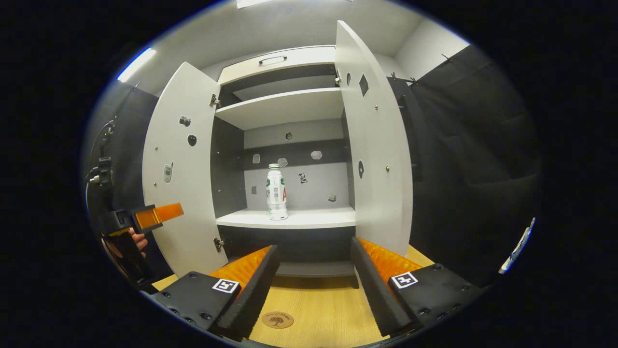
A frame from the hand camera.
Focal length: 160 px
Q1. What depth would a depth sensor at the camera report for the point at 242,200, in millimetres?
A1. 731 millimetres

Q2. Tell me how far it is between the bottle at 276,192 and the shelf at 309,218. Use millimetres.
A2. 162 millimetres

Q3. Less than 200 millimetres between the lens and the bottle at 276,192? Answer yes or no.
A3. no

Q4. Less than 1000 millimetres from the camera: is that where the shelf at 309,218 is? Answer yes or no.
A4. yes

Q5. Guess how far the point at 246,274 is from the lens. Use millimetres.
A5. 84 millimetres

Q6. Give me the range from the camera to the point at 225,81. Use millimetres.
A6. 449 millimetres

